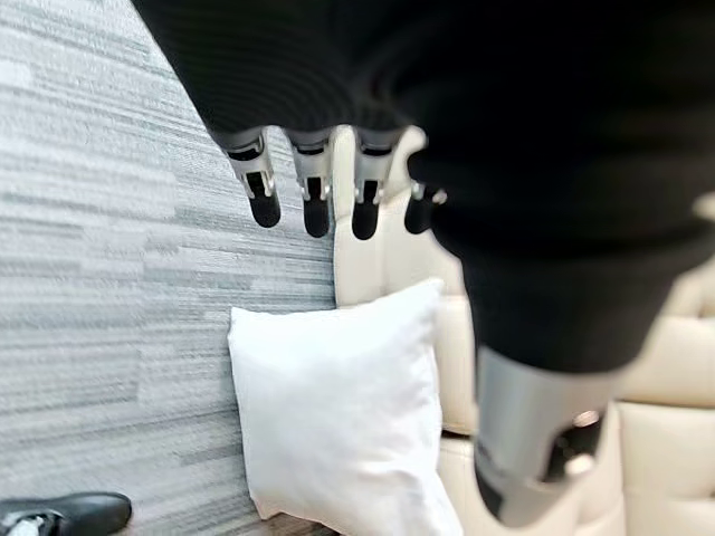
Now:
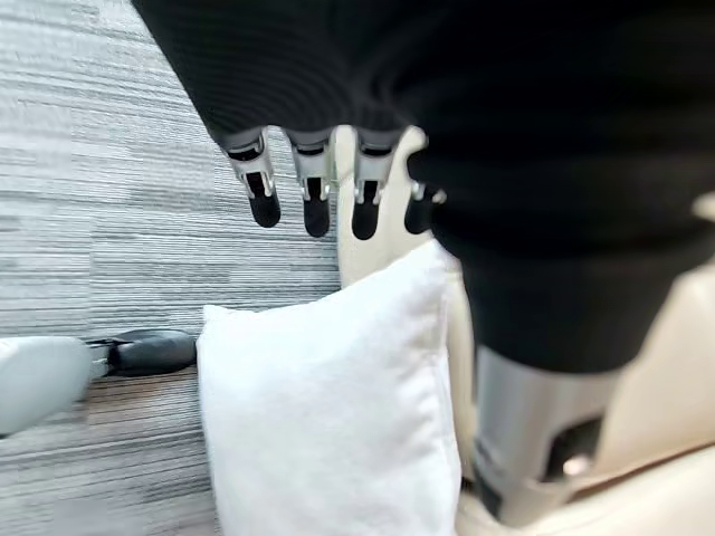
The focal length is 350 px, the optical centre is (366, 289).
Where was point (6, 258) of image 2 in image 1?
[71, 260]
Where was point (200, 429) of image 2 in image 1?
[226, 408]
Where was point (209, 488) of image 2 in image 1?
[230, 454]
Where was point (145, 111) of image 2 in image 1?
[189, 143]
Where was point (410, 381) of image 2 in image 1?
[417, 366]
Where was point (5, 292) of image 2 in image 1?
[71, 290]
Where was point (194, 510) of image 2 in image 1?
[220, 472]
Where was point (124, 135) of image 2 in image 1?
[171, 163]
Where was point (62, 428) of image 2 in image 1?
[116, 404]
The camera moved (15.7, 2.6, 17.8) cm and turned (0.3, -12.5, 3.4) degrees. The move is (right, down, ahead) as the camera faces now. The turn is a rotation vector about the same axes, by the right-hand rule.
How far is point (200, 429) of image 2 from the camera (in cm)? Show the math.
Match in image 1: (226, 408)
Lens distortion: small
With the camera's turn undone = (226, 408) rotated by (-0.3, 12.5, -3.4) degrees = (315, 409)
Disparity in x = 315 - 200 = 115 px
Pixels from centre = 315 - 366 = -51 px
Depth = (focal length × move right - pixels from centre × move ahead) / disparity = (350 × 15.7 - (-51) × 17.8) / 115 = (5495 - (-907.8)) / 115 = 6402.8 / 115 = 55.7 cm
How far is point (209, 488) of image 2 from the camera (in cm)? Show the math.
Match in image 1: (230, 454)
Lens distortion: small
With the camera's turn undone = (230, 454) rotated by (-0.3, 12.5, -3.4) degrees = (321, 452)
Disparity in x = 321 - 209 = 112 px
Pixels from centre = 321 - 366 = -45 px
Depth = (focal length × move right - pixels from centre × move ahead) / disparity = (350 × 15.7 - (-45) × 17.8) / 112 = (5495 - (-801)) / 112 = 6296 / 112 = 56.2 cm
